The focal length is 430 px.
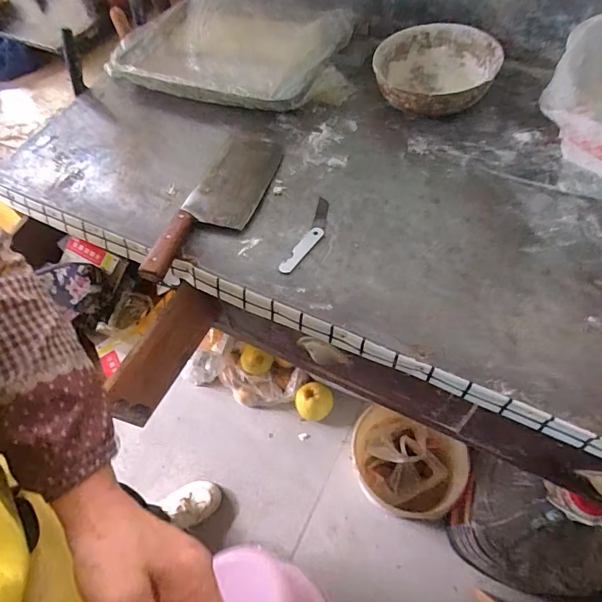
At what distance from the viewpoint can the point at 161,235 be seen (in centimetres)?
60.8

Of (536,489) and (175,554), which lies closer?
(175,554)

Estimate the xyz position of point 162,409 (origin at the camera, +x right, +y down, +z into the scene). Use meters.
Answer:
(-0.437, 0.341, 1.361)

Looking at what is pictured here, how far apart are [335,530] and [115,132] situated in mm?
1060

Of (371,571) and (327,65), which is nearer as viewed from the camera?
(327,65)

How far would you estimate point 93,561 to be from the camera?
9.84 inches

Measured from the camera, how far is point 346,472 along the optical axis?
1.180 metres

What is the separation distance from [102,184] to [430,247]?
0.525m

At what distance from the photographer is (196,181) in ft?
2.157

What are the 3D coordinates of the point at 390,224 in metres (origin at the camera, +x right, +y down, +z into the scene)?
(0.123, -0.105, 0.591)

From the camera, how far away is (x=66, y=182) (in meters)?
0.707

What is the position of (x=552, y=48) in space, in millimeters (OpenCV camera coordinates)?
(423, -425, 726)

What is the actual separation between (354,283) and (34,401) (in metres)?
0.369

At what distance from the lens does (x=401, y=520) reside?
3.651 ft

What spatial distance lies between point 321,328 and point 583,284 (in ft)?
1.059

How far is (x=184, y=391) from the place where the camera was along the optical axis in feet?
4.487

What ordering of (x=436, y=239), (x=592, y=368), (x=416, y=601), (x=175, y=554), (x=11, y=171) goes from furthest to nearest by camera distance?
1. (x=416, y=601)
2. (x=11, y=171)
3. (x=436, y=239)
4. (x=592, y=368)
5. (x=175, y=554)

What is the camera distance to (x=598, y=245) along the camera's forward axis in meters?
0.550

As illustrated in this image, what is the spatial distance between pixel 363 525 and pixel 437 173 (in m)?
0.916

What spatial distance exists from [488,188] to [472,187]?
2.2cm

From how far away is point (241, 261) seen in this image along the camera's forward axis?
0.578 m

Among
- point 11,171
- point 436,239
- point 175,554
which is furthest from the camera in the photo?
point 11,171

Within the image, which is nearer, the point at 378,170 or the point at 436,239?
the point at 436,239
